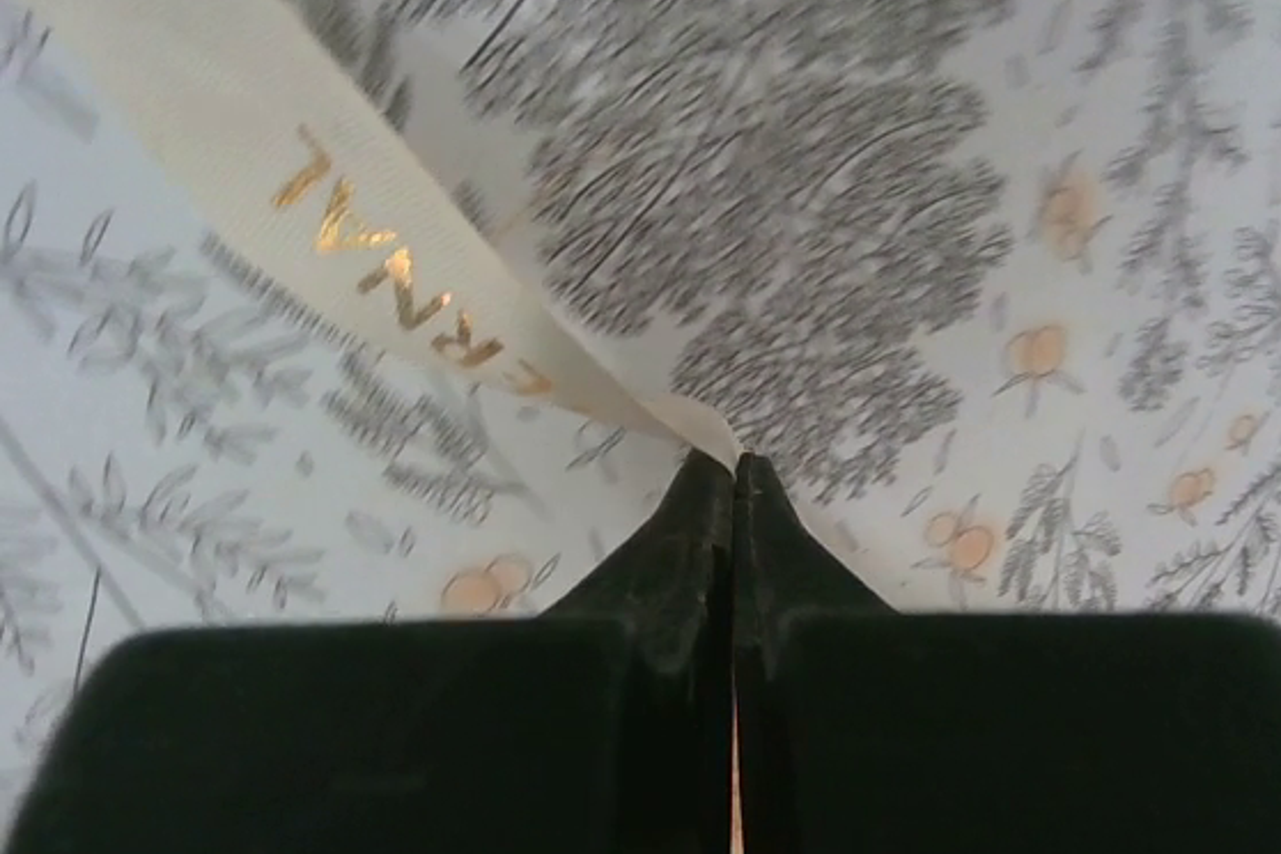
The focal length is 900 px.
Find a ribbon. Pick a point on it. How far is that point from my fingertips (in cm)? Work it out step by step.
Where the fingertips would meet: pixel (733, 466), depth ≈ 14.9 cm
Ribbon: pixel (274, 148), depth ≈ 12.1 cm
Ahead = object depth − fingertip depth = 12.1 − 14.9 = -2.8 cm
Right of the fingertips ≈ -6.3 cm
Down from the fingertips ≈ -4.7 cm
Total distance = √(ahead² + right² + down²) = √((-2.8)² + (-6.3)² + (-4.7)²) = 8.3 cm
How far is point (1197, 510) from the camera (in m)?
0.222
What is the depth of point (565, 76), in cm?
13.1
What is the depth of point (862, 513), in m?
0.184
